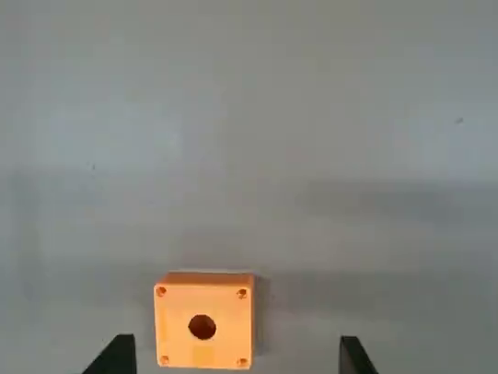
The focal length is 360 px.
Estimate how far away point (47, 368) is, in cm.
32.6
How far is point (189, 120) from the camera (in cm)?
28.4
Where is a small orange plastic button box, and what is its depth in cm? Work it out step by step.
Location: (202, 309)
Edge pixels: (156, 319), (252, 321)
Span in pixels = √((252 - 156)² + (321 - 319)²) = 96 px
Actual span ≈ 7.6 cm
Depth = focal length × actual span / span in pixels = 360 × 7.6 / 96 = 28.5 cm
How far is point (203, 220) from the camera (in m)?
0.30
